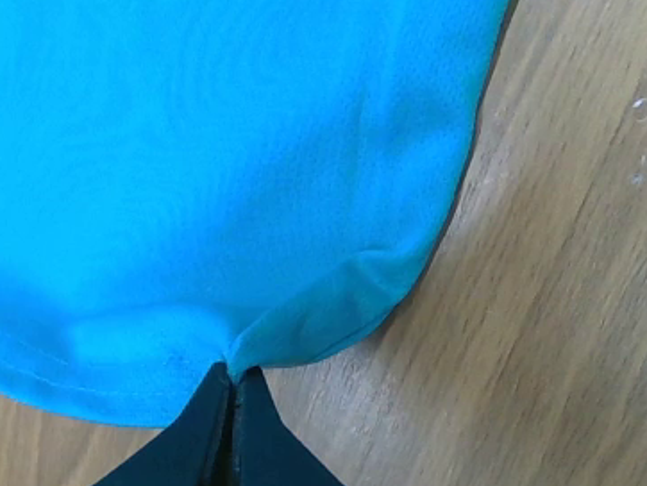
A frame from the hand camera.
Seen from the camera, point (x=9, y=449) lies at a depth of 22.4 cm.
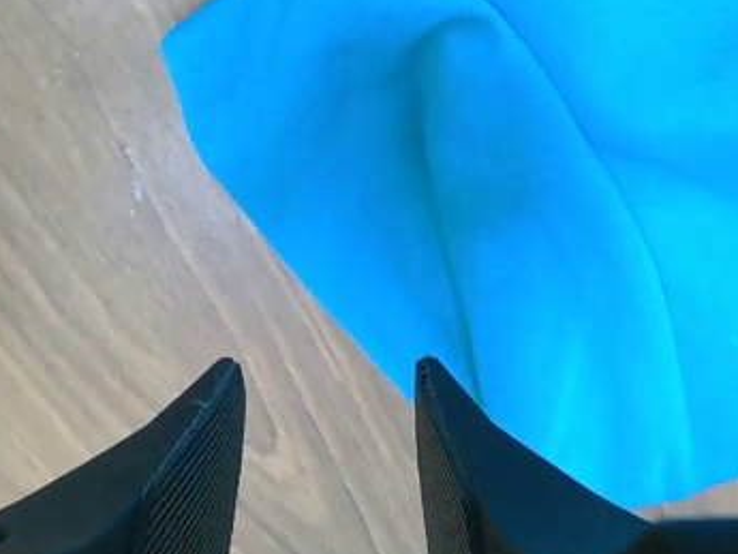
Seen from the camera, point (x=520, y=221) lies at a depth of 19.1 cm.
